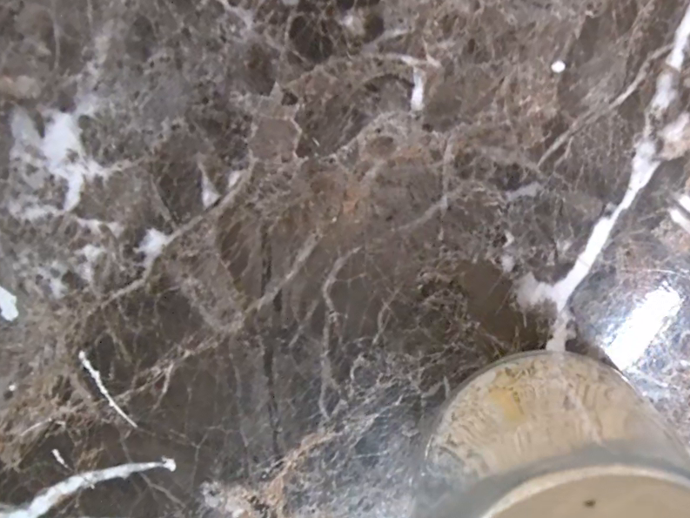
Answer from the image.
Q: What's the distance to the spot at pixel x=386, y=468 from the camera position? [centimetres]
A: Its depth is about 20.2 cm.
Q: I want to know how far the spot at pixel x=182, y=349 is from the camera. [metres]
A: It's about 0.209 m away.
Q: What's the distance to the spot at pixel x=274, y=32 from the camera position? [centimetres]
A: Close to 19.2 cm.
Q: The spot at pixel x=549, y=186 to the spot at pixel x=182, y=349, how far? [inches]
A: Approximately 5.1 in.
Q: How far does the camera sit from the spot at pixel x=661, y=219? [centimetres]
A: 17.5 cm.
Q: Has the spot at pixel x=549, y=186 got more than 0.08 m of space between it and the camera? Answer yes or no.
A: Yes
